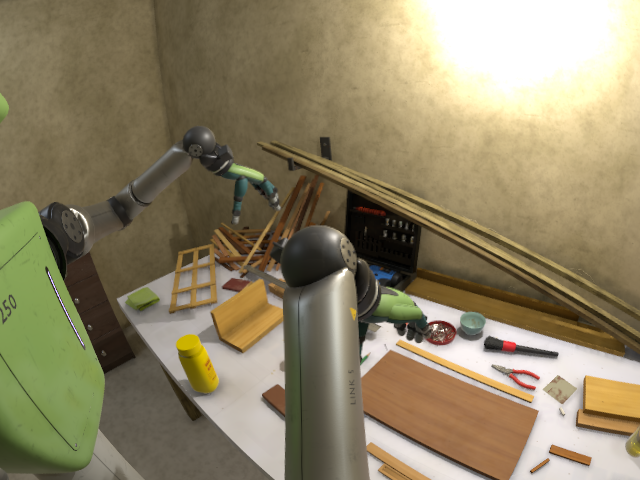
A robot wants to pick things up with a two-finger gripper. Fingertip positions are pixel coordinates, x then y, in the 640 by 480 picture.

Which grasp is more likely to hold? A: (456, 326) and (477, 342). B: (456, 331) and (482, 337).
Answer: B

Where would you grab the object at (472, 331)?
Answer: [[455, 331], [484, 337]]

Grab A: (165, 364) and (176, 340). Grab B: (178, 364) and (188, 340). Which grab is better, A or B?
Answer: B

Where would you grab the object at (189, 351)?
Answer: [[175, 358], [208, 346]]

